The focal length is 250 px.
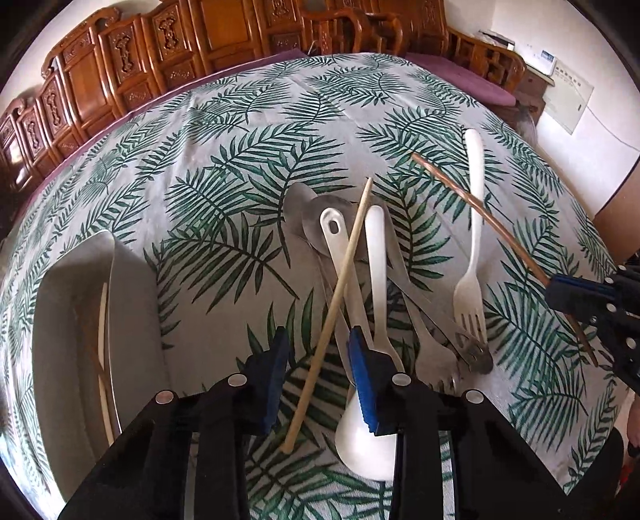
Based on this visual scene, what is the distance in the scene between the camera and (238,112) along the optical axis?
0.273 meters

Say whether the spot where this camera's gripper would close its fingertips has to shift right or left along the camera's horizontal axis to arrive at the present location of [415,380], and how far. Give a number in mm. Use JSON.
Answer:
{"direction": "right", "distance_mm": 35}

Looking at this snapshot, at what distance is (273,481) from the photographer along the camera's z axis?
0.335ft

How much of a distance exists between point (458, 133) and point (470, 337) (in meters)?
0.255

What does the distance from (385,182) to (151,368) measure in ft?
0.738

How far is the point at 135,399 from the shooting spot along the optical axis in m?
0.088

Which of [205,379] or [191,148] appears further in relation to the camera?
[191,148]

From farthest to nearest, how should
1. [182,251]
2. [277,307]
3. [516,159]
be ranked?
[516,159], [182,251], [277,307]

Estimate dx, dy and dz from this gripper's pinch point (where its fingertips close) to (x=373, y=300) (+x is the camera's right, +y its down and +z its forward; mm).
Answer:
(34, -17, 20)

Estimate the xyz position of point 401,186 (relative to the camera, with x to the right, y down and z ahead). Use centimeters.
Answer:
(7.0, -7.4, 19.4)

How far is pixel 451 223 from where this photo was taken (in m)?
0.177

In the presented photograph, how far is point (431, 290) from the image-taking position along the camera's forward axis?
15.2cm

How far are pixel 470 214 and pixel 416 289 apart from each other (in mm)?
97

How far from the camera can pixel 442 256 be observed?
0.163 metres

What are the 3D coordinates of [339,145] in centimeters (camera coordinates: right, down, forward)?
(2.0, -12.7, 22.2)

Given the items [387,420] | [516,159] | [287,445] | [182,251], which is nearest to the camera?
[387,420]

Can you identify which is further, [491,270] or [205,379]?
[491,270]

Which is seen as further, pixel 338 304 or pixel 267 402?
pixel 338 304

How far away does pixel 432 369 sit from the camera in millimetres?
115

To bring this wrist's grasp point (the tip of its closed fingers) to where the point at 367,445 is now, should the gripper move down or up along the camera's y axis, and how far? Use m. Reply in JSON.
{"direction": "down", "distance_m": 0.045}

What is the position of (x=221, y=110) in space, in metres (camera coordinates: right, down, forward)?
(-0.144, -0.238, 0.284)

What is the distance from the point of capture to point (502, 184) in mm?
200

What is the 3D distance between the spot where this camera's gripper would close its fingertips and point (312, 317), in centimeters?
1.9

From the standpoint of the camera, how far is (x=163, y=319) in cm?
14.9

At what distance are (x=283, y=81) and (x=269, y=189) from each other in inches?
11.23

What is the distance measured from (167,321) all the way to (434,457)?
0.173 metres

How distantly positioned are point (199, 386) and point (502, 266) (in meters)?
0.235
